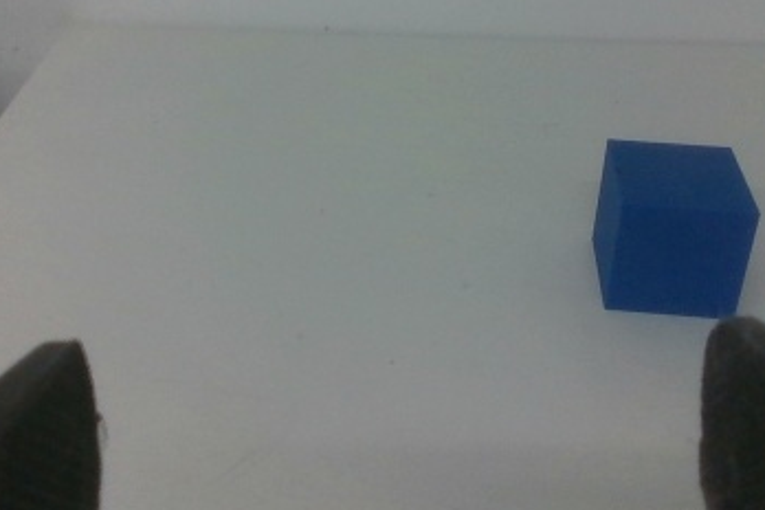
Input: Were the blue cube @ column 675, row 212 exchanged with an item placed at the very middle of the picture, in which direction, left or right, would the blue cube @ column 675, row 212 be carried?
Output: left
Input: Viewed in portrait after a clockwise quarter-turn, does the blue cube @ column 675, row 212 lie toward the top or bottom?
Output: bottom
